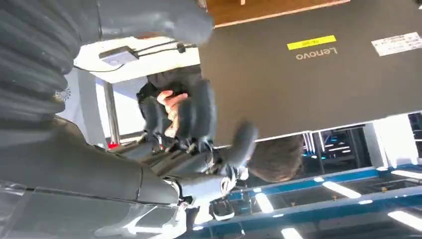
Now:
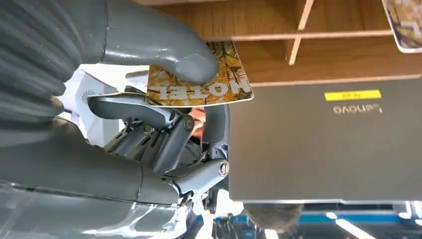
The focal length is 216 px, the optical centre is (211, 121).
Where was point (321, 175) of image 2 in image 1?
[290, 113]
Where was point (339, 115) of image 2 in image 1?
[301, 60]
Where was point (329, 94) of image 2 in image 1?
[291, 44]
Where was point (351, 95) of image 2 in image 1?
[309, 43]
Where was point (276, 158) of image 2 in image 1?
[250, 104]
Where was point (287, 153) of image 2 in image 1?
[260, 99]
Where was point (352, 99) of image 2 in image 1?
[311, 45]
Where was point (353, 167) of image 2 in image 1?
[316, 102]
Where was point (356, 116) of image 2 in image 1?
[316, 60]
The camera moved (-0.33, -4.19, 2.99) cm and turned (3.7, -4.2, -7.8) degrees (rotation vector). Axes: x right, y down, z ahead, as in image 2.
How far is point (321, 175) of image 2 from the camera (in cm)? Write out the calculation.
Match in image 1: (290, 113)
Lens distortion: small
Corrected for the turn = (290, 113) rotated by (-3.7, 4.2, 7.8) degrees = (308, 139)
Shift in y = 139 - 175 = -36 px
Pixels from centre = 139 - 121 = 18 px
Depth = (focal length · move down - pixels from centre · move ahead) / shift = (216 · (-4.19) - 18 · 2.99) / (-36) = (-905.04 - 53.82) / (-36) = -958.86 / (-36) = 26.6 cm
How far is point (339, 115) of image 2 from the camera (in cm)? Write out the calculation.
Match in image 1: (301, 60)
Lens distortion: small
Corrected for the turn = (301, 60) rotated by (-3.7, 4.2, 7.8) degrees = (325, 87)
Shift in y = 87 - 115 = -28 px
Pixels from centre = 87 - 121 = -34 px
Depth = (focal length · move down - pixels from centre · move ahead) / shift = (216 · (-4.19) - (-34) · 2.99) / (-28) = (-905.04 - (-101.66)) / (-28) = -803.38 / (-28) = 28.7 cm
